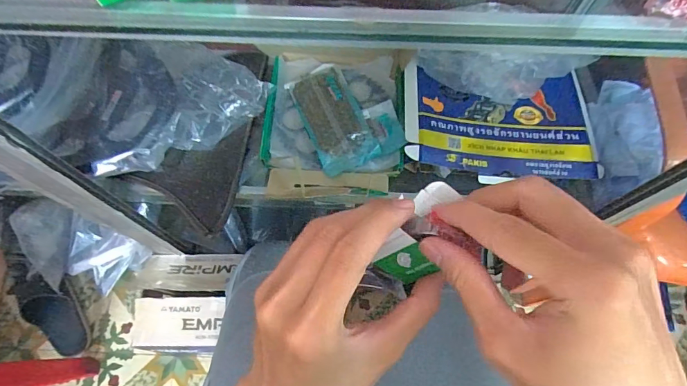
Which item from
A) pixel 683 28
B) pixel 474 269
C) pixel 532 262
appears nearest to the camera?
pixel 532 262

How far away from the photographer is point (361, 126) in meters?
0.648

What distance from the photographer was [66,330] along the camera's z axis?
926 millimetres

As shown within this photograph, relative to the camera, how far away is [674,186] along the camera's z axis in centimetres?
43.4

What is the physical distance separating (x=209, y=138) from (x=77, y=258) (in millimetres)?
488

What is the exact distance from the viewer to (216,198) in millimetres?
630

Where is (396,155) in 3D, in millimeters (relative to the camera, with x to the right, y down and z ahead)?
(86, -60, 638)

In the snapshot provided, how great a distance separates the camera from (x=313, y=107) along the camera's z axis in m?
0.655

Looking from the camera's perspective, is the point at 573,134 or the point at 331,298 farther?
the point at 573,134

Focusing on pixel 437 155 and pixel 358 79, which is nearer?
pixel 437 155

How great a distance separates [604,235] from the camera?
0.171 metres

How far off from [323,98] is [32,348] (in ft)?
2.958

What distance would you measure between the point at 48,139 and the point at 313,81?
0.393 meters

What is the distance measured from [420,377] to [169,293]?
54.5 centimetres

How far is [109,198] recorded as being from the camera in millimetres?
587

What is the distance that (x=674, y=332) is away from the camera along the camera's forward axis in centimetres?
93.9

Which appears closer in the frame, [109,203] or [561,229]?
[561,229]

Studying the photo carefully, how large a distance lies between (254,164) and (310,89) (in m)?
0.158

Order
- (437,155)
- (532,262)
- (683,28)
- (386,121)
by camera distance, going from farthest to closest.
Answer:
(386,121), (437,155), (683,28), (532,262)

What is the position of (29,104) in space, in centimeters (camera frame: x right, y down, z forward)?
(-48.1, -13.5, 60.1)

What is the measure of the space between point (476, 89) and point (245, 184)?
0.391 metres

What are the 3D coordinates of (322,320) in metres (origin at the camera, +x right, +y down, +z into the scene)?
(-0.010, 0.061, 0.189)

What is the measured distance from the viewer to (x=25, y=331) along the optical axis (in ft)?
3.023
